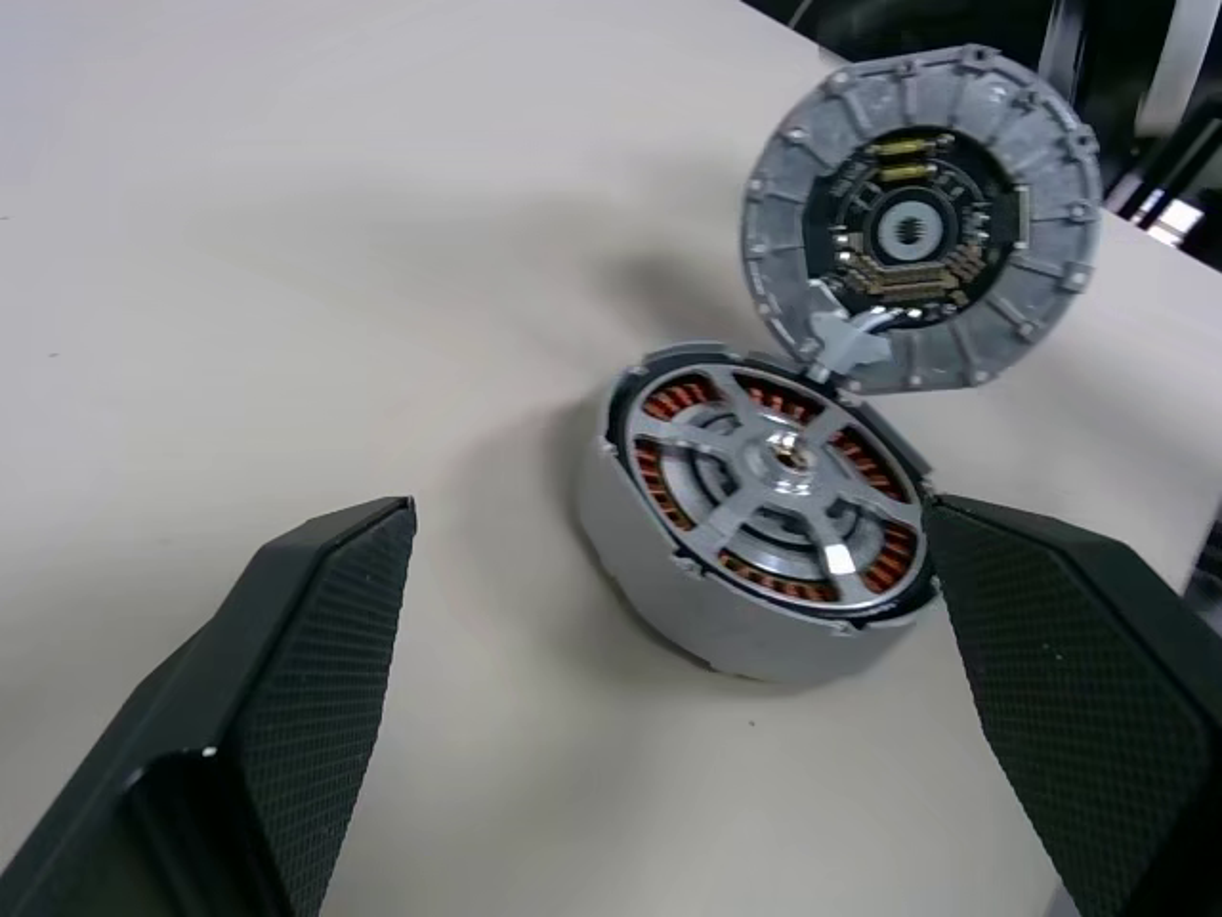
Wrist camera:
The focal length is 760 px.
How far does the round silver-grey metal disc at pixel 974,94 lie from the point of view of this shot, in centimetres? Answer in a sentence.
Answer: The distance between the lens and the round silver-grey metal disc at pixel 974,94 is 17.3 cm.
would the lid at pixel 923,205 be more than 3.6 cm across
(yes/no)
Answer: yes
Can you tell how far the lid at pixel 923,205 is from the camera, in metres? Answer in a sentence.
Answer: Looking through the camera, the lid at pixel 923,205 is about 0.188 m away.
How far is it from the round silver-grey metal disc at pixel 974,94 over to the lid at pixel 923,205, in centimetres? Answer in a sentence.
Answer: Measured in 3D, the distance from the round silver-grey metal disc at pixel 974,94 to the lid at pixel 923,205 is 2.6 cm.
